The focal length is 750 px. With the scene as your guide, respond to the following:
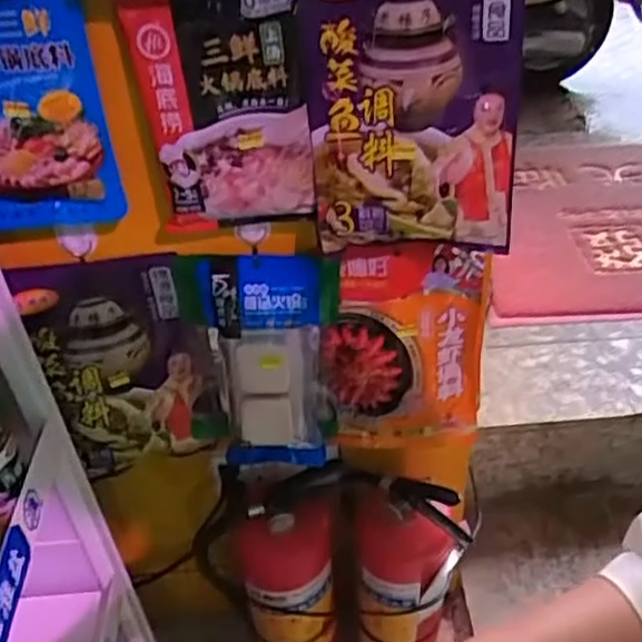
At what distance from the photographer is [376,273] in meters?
0.797

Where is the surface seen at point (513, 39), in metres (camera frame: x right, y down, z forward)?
(0.164, -0.239, 0.634)

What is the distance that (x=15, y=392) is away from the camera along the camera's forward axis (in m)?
0.690

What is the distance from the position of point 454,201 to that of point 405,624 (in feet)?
2.080

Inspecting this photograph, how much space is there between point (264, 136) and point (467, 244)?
21.7 cm

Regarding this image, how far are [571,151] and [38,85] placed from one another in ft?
4.686

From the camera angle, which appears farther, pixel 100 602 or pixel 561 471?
pixel 561 471

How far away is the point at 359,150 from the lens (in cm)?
67.1

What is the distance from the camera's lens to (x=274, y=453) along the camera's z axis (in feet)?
2.849

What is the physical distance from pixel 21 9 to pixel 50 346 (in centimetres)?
33.6

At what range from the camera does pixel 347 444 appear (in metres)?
0.890

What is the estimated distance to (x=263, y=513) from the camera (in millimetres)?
885

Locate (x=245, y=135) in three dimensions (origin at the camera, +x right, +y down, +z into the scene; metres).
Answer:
(-0.065, -0.162, 0.666)

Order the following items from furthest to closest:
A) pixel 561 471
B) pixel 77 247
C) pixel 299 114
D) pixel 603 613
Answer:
pixel 561 471
pixel 77 247
pixel 299 114
pixel 603 613

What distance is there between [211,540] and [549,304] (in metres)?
0.783

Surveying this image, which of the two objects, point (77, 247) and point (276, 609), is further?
point (276, 609)

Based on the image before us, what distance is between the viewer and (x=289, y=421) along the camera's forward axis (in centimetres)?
86.6

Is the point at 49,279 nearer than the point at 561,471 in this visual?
Yes

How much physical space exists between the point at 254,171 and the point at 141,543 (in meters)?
0.638

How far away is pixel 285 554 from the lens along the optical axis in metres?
0.922

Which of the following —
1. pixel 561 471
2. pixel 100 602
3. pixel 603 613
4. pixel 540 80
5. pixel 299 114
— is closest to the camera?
pixel 603 613

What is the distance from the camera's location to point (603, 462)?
1.253 meters

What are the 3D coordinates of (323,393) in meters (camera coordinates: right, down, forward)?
(0.003, 0.086, 0.881)
